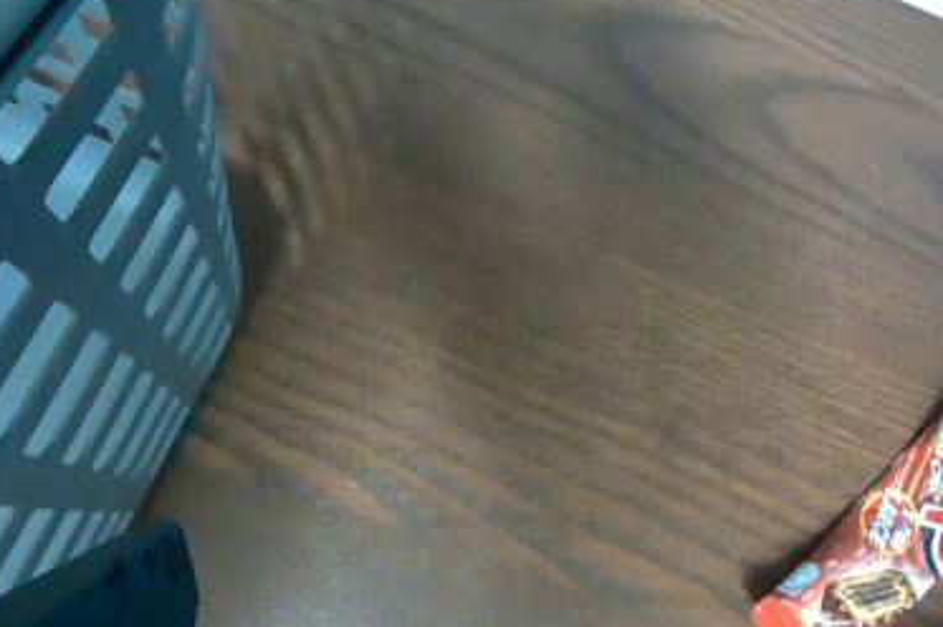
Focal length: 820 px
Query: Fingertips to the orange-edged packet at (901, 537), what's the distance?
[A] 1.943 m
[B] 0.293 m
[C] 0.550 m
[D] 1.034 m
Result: B
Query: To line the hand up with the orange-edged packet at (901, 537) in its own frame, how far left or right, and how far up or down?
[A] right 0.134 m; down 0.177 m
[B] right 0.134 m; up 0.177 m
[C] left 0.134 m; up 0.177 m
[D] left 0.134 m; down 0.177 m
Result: A
